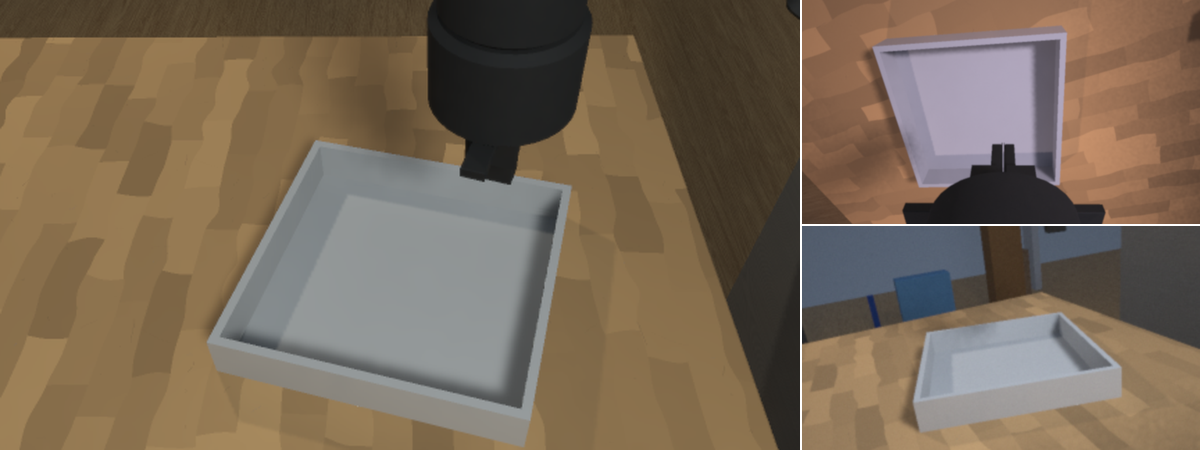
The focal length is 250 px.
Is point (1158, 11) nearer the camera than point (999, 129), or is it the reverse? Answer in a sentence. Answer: In the comparison between point (1158, 11) and point (999, 129), the closer to the camera is point (1158, 11).
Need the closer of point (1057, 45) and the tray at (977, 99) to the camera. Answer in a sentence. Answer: Of point (1057, 45) and the tray at (977, 99), the shallower in depth is point (1057, 45).
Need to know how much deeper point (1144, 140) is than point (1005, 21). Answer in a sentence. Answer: The depth gap between point (1005, 21) and the farther point (1144, 140) is 75 mm.
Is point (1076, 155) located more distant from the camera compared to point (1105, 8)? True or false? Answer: True.
